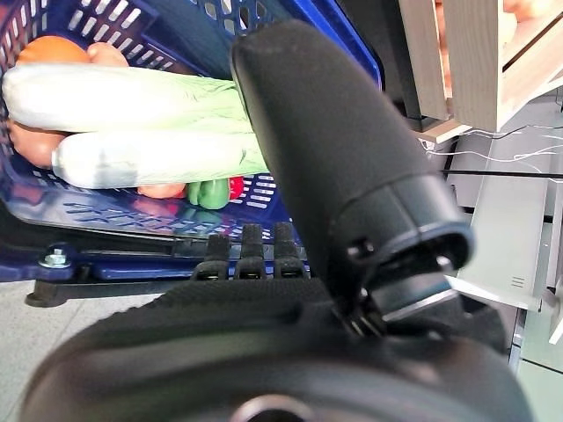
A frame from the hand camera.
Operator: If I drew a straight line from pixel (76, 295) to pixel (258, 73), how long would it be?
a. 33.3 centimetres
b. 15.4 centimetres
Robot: b
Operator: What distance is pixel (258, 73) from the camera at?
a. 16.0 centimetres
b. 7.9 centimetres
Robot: b
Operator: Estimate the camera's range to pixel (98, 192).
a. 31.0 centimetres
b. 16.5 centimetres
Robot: a
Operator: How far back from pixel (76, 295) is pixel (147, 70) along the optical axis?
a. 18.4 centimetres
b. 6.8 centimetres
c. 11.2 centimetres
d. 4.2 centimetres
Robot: a
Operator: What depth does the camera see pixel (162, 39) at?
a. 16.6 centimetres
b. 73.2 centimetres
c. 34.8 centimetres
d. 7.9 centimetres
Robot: c
